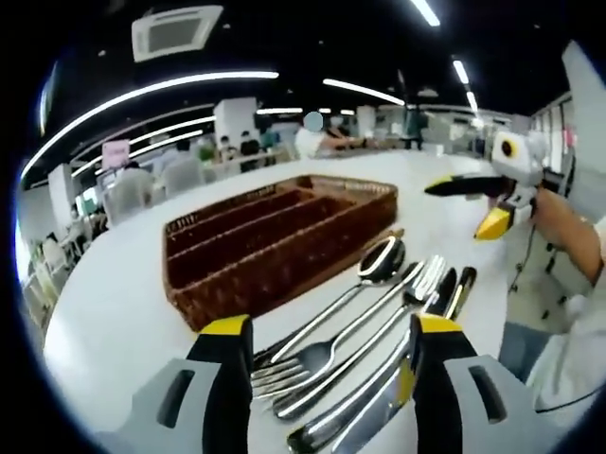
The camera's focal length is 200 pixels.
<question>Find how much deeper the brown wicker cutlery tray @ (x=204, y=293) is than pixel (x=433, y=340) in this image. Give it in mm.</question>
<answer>60 millimetres</answer>
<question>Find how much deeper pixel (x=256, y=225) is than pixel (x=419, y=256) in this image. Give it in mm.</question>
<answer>34 millimetres</answer>
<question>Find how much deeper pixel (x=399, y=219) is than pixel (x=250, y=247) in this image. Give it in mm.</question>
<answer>62 millimetres</answer>
